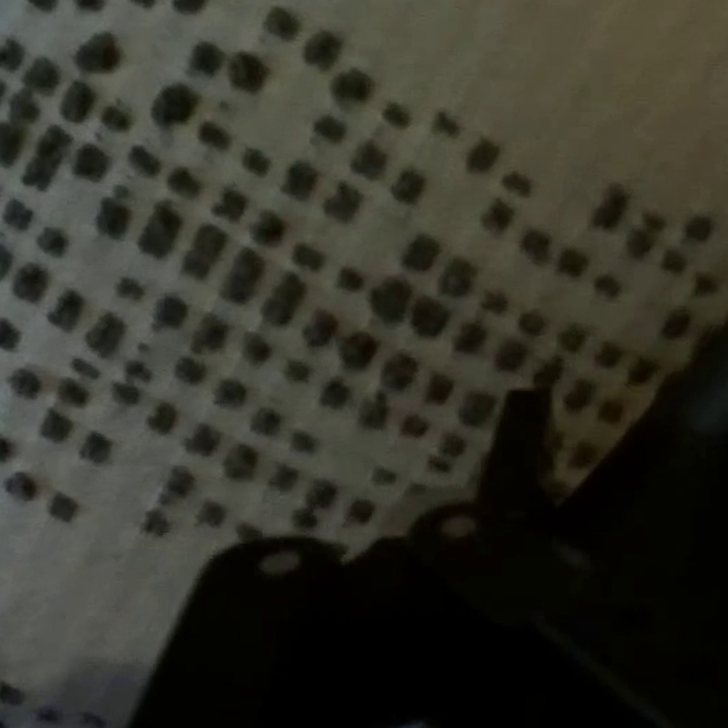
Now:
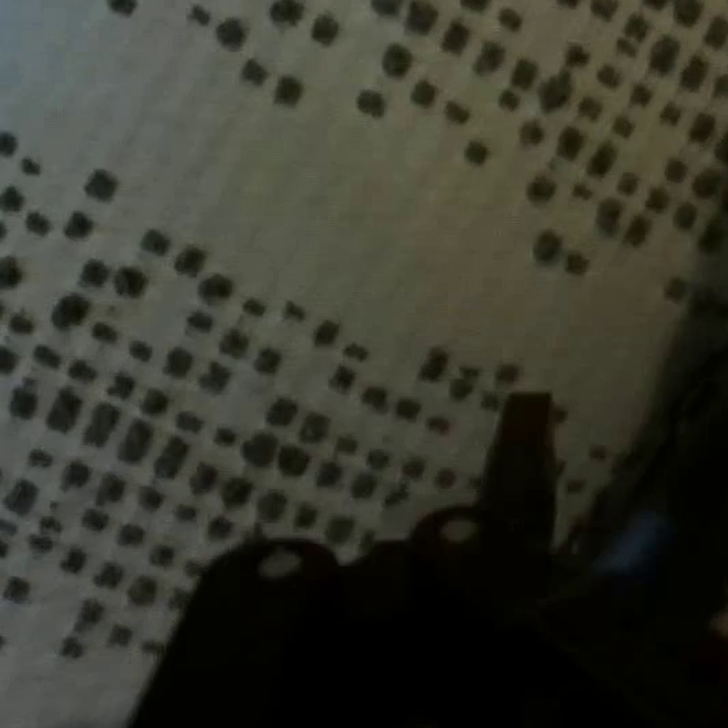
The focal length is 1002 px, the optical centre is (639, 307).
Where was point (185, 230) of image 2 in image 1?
[318, 9]
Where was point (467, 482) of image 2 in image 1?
[635, 362]
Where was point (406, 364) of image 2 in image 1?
[577, 204]
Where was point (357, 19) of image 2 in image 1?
out of view
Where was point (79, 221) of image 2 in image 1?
out of view
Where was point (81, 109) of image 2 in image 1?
out of view
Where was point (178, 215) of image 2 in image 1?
out of view
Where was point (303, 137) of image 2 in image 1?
out of view
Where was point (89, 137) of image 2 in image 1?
out of view
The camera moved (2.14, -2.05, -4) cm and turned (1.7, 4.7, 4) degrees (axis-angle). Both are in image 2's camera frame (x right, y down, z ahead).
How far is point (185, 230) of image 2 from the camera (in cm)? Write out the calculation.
Same point in image 1: (318, 9)
Lens distortion: small
Without the rotation = (318, 9) rotated by (-1.7, -4.7, -4) degrees = (208, 59)
Shift in y = 59 - 230 = -171 px
Pixels from centre = 59 - 307 = -248 px
Depth = (focal length * move down - pixels from centre * move ahead) / shift = (1002 * (-2.05) - (-248) * (-4)) / (-171) = (-2054.1 - 992) / (-171) = -3046.1 / (-171) = 17.8 cm
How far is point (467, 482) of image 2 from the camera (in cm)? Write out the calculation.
Same point in image 1: (635, 362)
Lens distortion: small
Without the rotation = (635, 362) rotated by (-1.7, -4.7, -4) degrees = (557, 395)
Shift in x = 557 - 467 = 90 px
Pixels from centre = 557 - 639 = -82 px
Depth = (focal length * move right - pixels from centre * move ahead) / shift = (1002 * 2.14 - (-82) * (-4)) / 90 = (2144.28 - 328) / 90 = 1816.28 / 90 = 20.2 cm
